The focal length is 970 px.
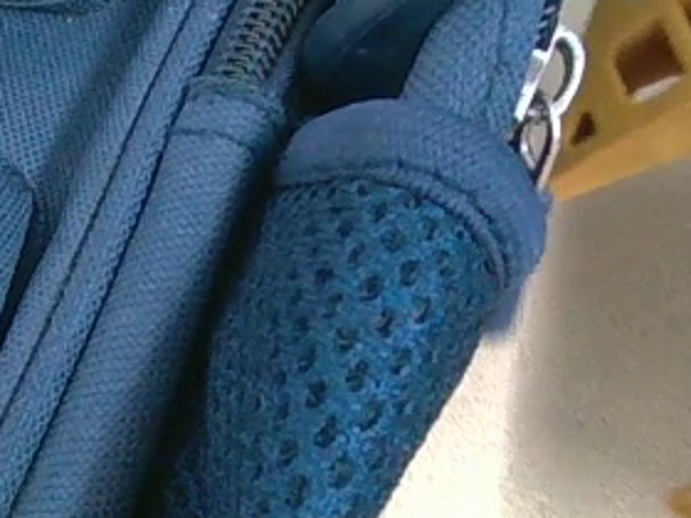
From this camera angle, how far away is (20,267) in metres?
0.110

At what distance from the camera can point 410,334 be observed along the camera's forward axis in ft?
0.269

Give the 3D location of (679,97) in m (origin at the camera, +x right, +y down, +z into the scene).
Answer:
(0.046, -0.022, 0.140)

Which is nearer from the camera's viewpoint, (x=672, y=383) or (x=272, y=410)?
(x=272, y=410)

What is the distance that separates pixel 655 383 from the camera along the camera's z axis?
0.626 ft

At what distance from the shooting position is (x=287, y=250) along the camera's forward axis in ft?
0.289

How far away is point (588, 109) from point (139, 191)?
7.8 cm

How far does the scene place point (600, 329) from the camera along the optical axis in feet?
0.636

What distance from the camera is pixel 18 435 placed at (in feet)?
0.311

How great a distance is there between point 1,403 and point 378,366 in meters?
0.043

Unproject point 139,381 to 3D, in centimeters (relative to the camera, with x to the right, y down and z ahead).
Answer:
(-2.1, 1.2, 9.6)

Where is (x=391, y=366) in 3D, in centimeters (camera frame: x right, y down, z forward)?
(0.4, 0.9, 8.1)

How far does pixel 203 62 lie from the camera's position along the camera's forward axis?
4.02 inches

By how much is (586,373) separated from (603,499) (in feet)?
0.077

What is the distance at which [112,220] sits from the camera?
0.097 meters

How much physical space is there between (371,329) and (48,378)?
3.5 centimetres

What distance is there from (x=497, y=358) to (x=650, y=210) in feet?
0.146

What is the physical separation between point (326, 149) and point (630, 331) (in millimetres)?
121

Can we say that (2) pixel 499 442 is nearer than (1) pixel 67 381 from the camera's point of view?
No

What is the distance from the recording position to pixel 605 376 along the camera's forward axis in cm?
19.1
